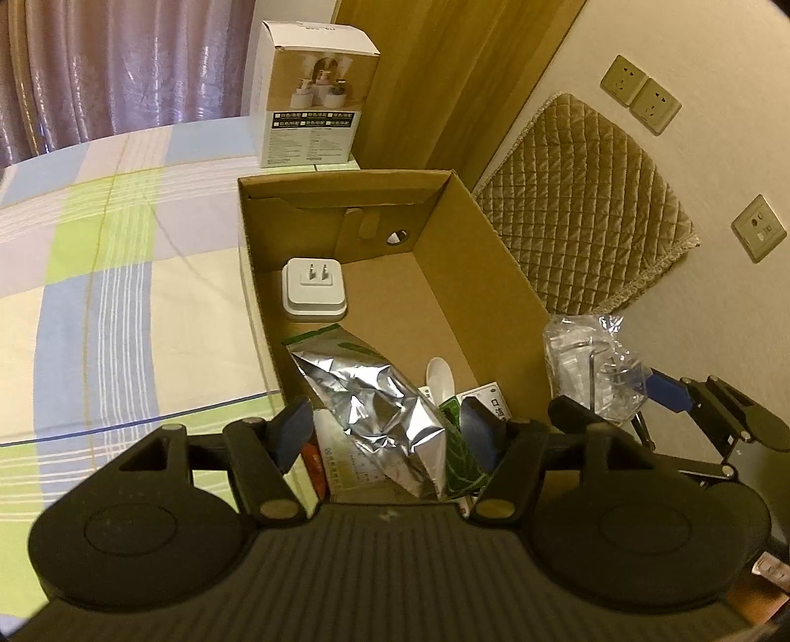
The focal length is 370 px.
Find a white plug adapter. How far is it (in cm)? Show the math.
Location: (314, 291)
Edge pixels: (282, 289), (344, 289)
Span in pixels = 344 - 282 = 62 px
Physical span ≈ 6.2 cm
Distance from the camera = focal length * physical span / span in pixels = 370 * 6.2 / 62 = 37.0 cm
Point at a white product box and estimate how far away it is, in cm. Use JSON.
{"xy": [314, 72], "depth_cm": 36.4}
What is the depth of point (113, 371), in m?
0.274
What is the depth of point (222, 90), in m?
1.150
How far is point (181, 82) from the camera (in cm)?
103.1
